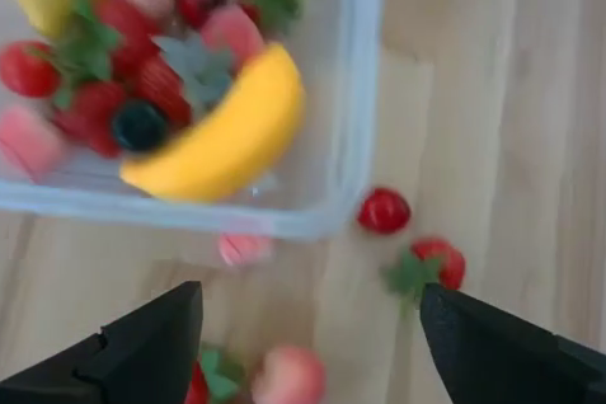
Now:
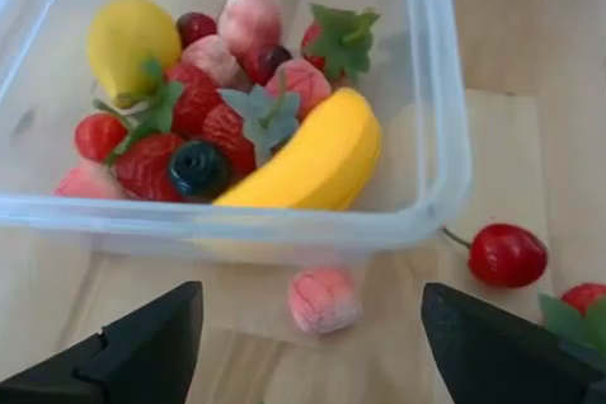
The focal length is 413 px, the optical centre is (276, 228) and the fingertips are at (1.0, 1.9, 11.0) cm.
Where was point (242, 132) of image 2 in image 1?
[178, 91]
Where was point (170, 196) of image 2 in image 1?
[111, 148]
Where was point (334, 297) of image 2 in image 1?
[257, 249]
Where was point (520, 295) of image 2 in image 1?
[387, 239]
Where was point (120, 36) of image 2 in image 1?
out of view
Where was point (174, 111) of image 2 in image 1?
[110, 57]
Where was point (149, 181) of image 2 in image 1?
[90, 131]
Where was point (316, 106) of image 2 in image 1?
[249, 61]
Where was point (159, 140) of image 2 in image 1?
[99, 92]
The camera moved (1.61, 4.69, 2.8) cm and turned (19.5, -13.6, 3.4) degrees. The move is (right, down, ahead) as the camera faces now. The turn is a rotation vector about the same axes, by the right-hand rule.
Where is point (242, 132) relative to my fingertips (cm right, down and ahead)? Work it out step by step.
Match in image 1: (178, 91)
Lens distortion: small
Without the rotation = (178, 91) rotated by (-19.5, 13.6, -3.4) degrees = (278, 241)
Shift in y = 241 - 132 = 109 px
Pixels from centre = 241 - 228 = 13 px
Depth = (focal length × move down - pixels from centre × move ahead) / shift = (413 × 4.69 - 13 × 2.8) / 109 = (1936.97 - 36.4) / 109 = 1900.57 / 109 = 17.4 cm
Right of the camera = (x - centre x) × depth / focal length = (242 - 276) × 17.4 / 413 = -1.4 cm
Down from the camera = (y - centre y) × depth / focal length = (132 - 228) × 17.4 / 413 = -4.0 cm
From the fingertips = (right, down, depth) - fingertips = (-1.4, -4.0, 17.4) - (1.0, 1.9, 11.0) = (-2.4, -5.9, 6.4) cm
Between the fingers? no
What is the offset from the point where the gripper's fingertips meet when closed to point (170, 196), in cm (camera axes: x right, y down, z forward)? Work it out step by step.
Match in image 1: (111, 148)
Lens distortion: small
Without the rotation = (111, 148) rotated by (-19.5, 13.6, -3.4) degrees = (218, 298)
Shift in y = 298 - 196 = 102 px
Pixels from centre = 298 - 228 = 70 px
Depth = (focal length × move down - pixels from centre × move ahead) / shift = (413 × 4.69 - 70 × 2.8) / 102 = (1936.97 - 196) / 102 = 1740.97 / 102 = 17.1 cm
Right of the camera = (x - centre x) × depth / focal length = (170 - 276) × 17.1 / 413 = -4.4 cm
Down from the camera = (y - centre y) × depth / focal length = (196 - 228) × 17.1 / 413 = -1.3 cm
From the fingertips = (right, down, depth) - fingertips = (-4.4, -1.3, 17.1) - (1.0, 1.9, 11.0) = (-5.4, -3.2, 6.1) cm
Between the fingers? no
